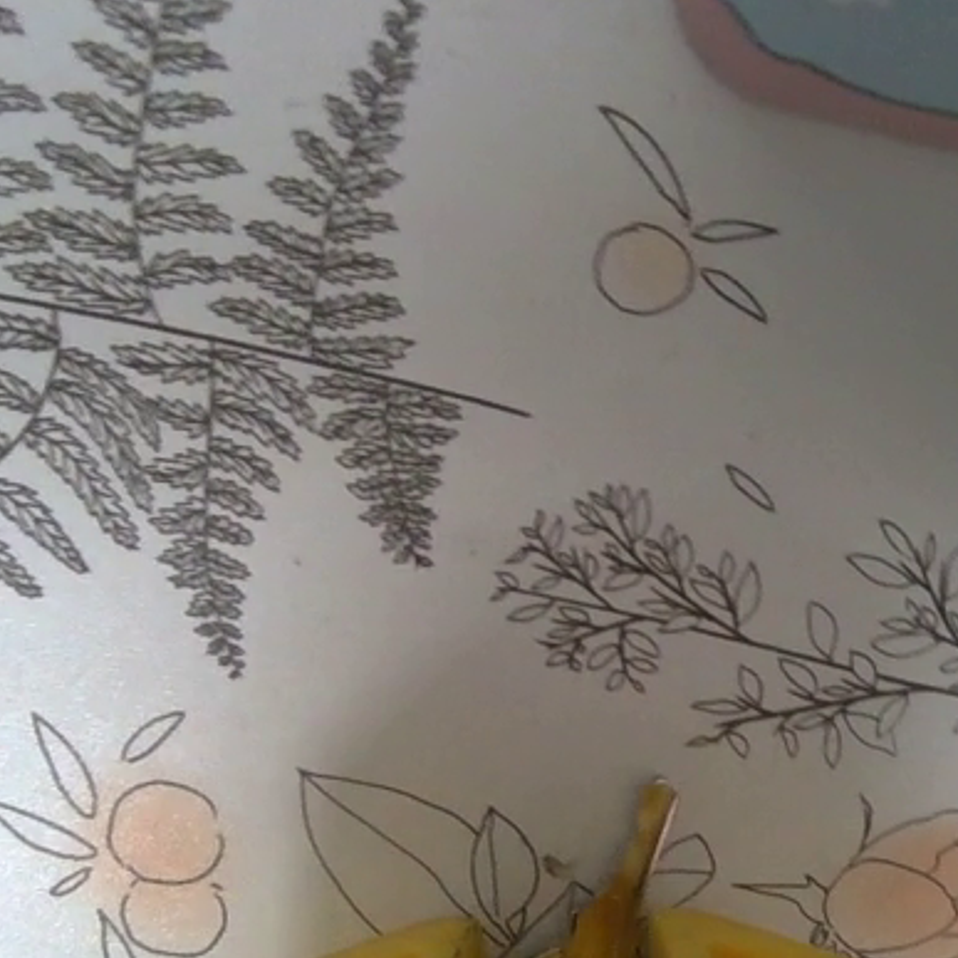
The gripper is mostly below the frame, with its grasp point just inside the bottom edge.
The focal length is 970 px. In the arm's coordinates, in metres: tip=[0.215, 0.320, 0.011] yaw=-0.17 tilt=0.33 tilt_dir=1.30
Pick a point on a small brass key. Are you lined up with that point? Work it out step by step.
Small brass key: at (620, 917)
Spot straight below the gripper: (559, 954)
Gap right in the image ≈ 0.006 m
Gap up in the image ≈ 0.004 m
Image right, in the arm's axes = (cos(yaw), sin(yaw)) = (cos(-0.17), sin(-0.17)) = (0.986, -0.169)
Image up, in the arm's axes = (-sin(yaw), cos(yaw)) = (0.169, 0.986)
Move = gap right · image right + gap up · image up = 0.006 · (0.986, -0.169) + 0.004 · (0.169, 0.986) = (0.007, 0.003) m
Goal = tip + move = (0.215, 0.320) + (0.007, 0.003) = (0.222, 0.323) m
Length of the move = √(0.007² + 0.003²) = 0.008 m
Lined up (within 0.02 m)? 0.008 < 0.02, so yes
